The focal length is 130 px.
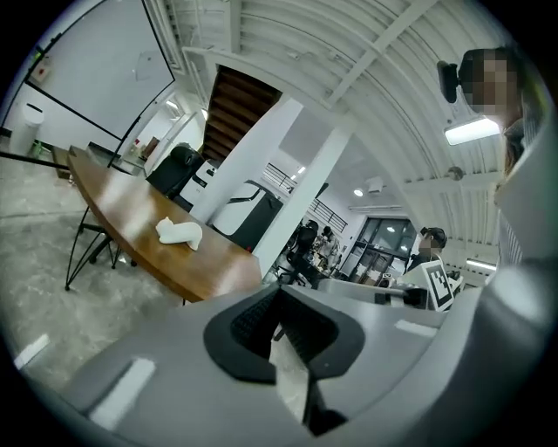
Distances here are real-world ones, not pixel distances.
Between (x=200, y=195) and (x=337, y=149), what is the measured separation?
172.3 centimetres

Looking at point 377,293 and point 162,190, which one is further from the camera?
point 162,190

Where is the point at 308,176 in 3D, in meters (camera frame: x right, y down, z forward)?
(0.317, -0.490, 1.355)

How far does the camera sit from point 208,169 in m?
1.954

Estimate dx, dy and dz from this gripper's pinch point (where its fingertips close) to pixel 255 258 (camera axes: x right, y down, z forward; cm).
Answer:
(-15.8, 17.9, 69.9)

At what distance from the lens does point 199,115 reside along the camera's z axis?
9.082ft

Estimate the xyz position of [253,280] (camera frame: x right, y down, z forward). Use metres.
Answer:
(-0.105, 0.241, 0.511)

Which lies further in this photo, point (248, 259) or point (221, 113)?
point (221, 113)

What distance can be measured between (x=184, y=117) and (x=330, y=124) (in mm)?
3977

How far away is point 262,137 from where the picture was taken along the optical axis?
5.762 feet

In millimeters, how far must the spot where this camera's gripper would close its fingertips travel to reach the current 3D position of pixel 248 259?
658

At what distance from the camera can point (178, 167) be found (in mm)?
951

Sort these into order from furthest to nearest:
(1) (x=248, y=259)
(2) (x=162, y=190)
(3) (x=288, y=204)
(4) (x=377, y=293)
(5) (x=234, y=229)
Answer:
(5) (x=234, y=229)
(3) (x=288, y=204)
(2) (x=162, y=190)
(1) (x=248, y=259)
(4) (x=377, y=293)

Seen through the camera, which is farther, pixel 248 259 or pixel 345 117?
pixel 345 117

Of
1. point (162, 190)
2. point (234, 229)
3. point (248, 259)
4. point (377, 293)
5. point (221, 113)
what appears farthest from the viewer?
point (221, 113)

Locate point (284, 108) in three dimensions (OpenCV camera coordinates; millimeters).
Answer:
(86, -1650, 1562)

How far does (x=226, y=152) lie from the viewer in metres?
2.854

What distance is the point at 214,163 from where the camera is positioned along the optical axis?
1.994 metres

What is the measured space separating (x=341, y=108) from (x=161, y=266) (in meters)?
2.377

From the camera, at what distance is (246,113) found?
2022mm

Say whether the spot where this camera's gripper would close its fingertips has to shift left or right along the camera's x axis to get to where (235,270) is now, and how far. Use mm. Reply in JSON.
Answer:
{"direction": "left", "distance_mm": 182}

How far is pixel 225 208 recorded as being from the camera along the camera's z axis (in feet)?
5.610

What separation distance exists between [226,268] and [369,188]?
7.239 metres

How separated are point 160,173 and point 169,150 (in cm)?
273.9

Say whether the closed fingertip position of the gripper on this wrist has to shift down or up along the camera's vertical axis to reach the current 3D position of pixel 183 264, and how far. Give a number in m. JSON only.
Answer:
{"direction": "down", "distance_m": 0.068}

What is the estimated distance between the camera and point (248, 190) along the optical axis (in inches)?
67.43

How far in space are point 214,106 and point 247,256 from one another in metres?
3.109
